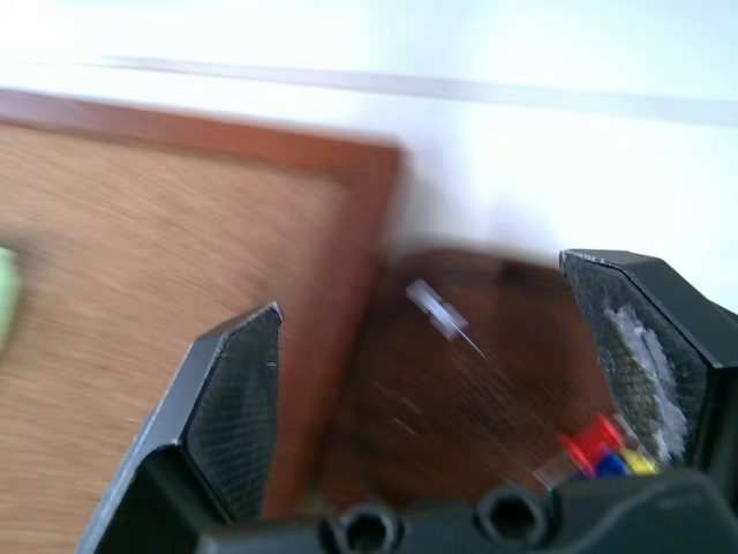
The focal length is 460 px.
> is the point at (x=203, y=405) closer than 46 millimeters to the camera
nope
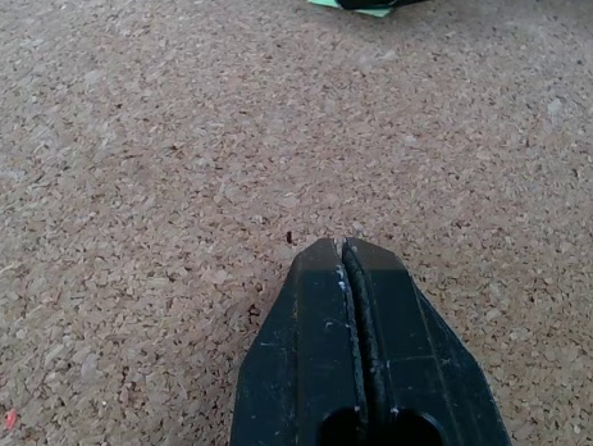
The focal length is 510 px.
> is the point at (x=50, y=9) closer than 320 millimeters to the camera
yep
